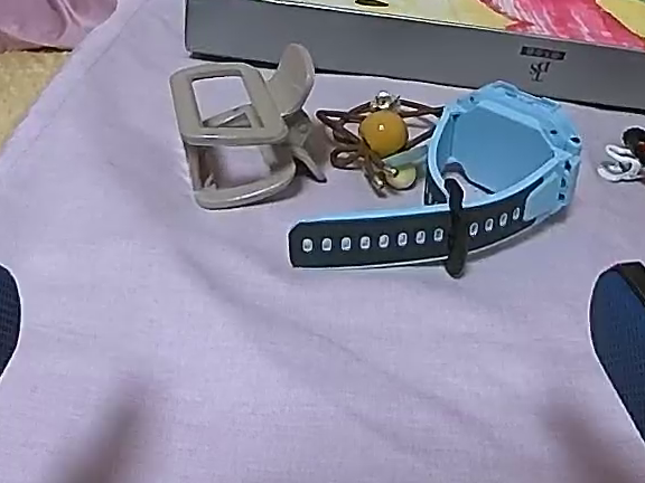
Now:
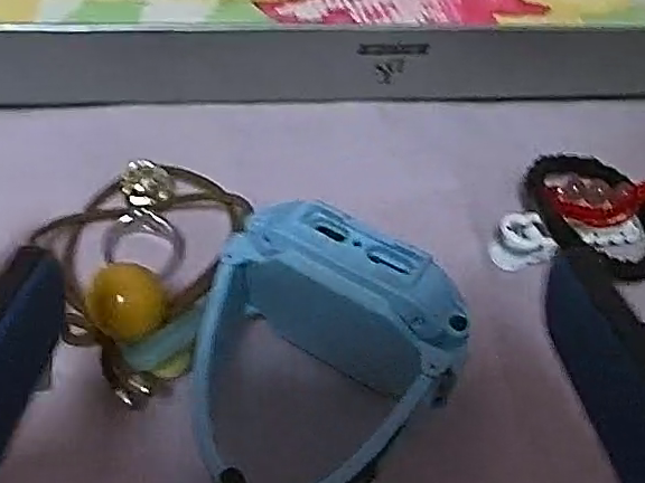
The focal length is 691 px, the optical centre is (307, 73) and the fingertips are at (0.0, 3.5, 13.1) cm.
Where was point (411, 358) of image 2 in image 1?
[549, 159]
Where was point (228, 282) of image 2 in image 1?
[446, 123]
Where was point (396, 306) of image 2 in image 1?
[542, 123]
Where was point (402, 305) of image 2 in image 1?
[546, 123]
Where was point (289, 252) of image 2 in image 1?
[484, 101]
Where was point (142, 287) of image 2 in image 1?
[395, 124]
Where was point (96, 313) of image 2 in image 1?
[366, 138]
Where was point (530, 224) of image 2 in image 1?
[624, 154]
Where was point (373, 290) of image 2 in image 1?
[530, 115]
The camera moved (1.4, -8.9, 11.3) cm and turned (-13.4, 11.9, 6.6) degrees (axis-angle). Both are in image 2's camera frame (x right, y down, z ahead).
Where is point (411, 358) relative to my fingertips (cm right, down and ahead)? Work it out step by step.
In image 1: (549, 159)
Lens distortion: significant, but it mostly cancels in the depth
With the camera's turn undone = (549, 159) rotated by (13.4, -11.9, -6.6) degrees = (396, -23)
Parallax in y = -23 - 358 = -381 px
Pixels from centre = -23 - 73 = -96 px
Depth = (focal length * move down - pixels from centre * move ahead) / parallax = (691 * (-8.9) - (-96) * 11.3) / (-381) = (-6149.9 - (-1084.8)) / (-381) = -5065.1 / (-381) = 13.3 cm
Right of the camera ~ 2.2 cm
Down from the camera ~ 5.9 cm
From the fingertips = (right, down, depth) - fingertips = (2.2, 5.9, 13.3) - (0.0, 3.5, 13.1) = (2.2, 2.4, 0.2) cm
Is that point where the fingertips would close? no
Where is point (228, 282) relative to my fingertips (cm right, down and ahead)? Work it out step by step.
In image 1: (446, 123)
Lens distortion: small
With the camera's turn undone = (446, 123) rotated by (13.4, -11.9, -6.6) degrees = (297, -47)
Parallax in y = -47 - 282 = -329 px
Pixels from centre = -47 - 73 = -120 px
Depth = (focal length * move down - pixels from centre * move ahead) / parallax = (691 * (-8.9) - (-120) * 11.3) / (-329) = (-6149.9 - (-1356)) / (-329) = -4793.9 / (-329) = 14.6 cm
Right of the camera ~ -1.7 cm
Down from the camera ~ 4.6 cm
From the fingertips = (right, down, depth) - fingertips = (-1.7, 4.6, 14.6) - (0.0, 3.5, 13.1) = (-1.7, 1.1, 1.5) cm
Is that point where the fingertips would close? maybe
